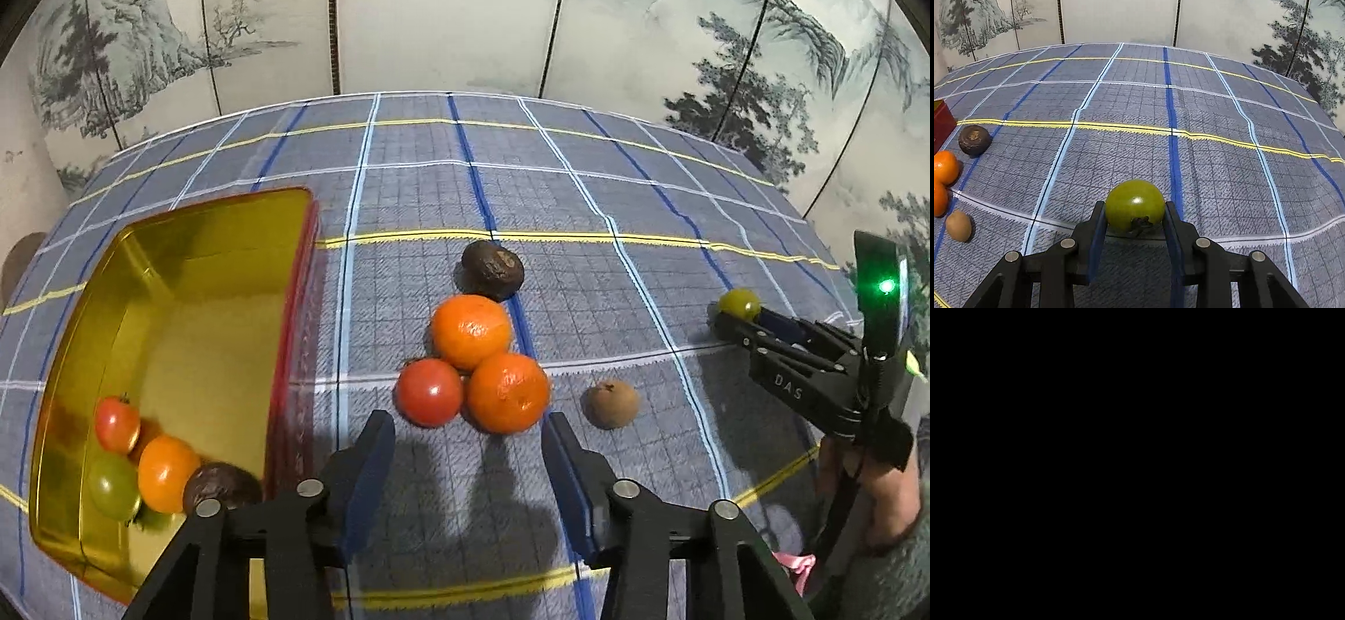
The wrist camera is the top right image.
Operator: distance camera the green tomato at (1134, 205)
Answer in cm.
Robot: About 10 centimeters from the camera.
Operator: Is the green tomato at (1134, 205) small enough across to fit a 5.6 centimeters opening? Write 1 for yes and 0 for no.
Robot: 1
